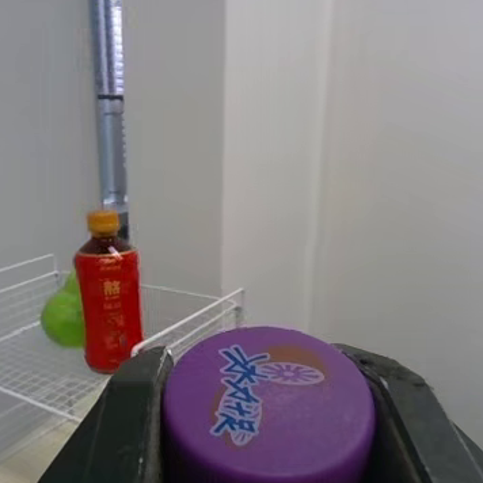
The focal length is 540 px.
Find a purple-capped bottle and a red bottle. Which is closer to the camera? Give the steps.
Purple-capped bottle: pixel (267, 411), depth ≈ 7.5 cm
Red bottle: pixel (105, 262), depth ≈ 38.4 cm
Compare the depths: 7.5 < 38.4
Closer to the camera: purple-capped bottle
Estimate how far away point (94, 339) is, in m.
0.411
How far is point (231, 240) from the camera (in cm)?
71.8
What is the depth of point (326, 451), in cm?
6.9
